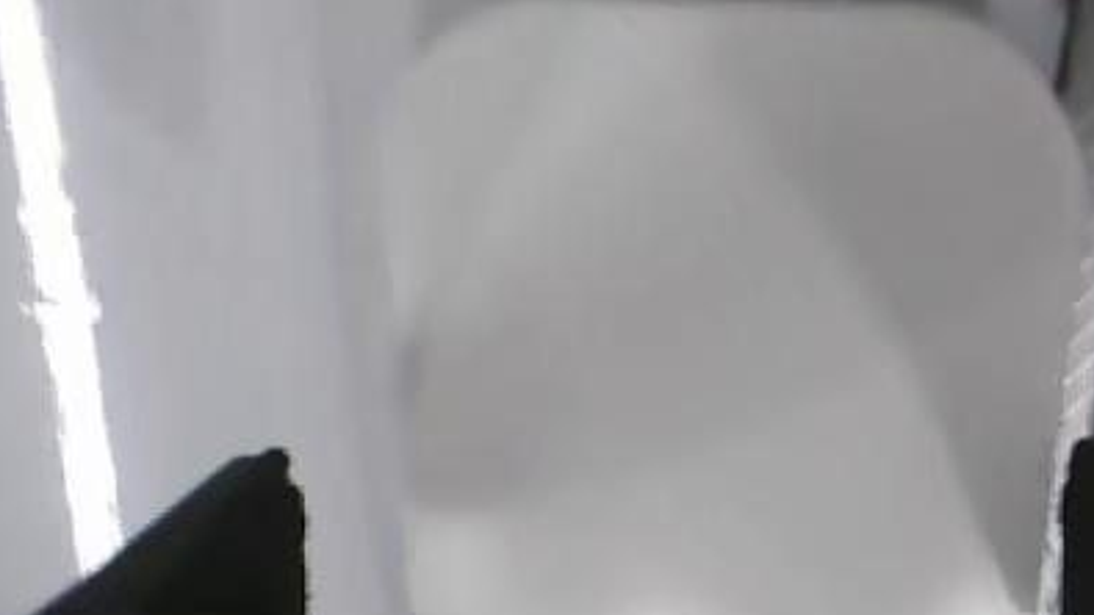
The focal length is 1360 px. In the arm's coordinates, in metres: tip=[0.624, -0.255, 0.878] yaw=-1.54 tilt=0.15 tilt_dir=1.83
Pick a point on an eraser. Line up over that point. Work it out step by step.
Eraser: at (710, 250)
Going straight down, the gripper lands at: (681, 505)
Gap right in the image: about 0.002 m
Gap up in the image: about 0.026 m
Image right, in the arm's axes = (cos(yaw), sin(yaw)) = (cos(-1.54), sin(-1.54)) = (0.031, -1.000)
Image up, in the arm's axes = (-sin(yaw), cos(yaw)) = (1.000, 0.031)
Move = gap right * image right + gap up * image up = 0.002 * (0.031, -1.000) + 0.026 * (1.000, 0.031) = (0.026, -0.001) m
Target = tip + move = (0.624, -0.255) + (0.026, -0.001) = (0.650, -0.256) m
Distance to move = sqrt(0.026^2 + (-0.001)^2) = 0.026 m
Lined up to begin with (within 0.02 m)? 0.026 >= 0.02, so no
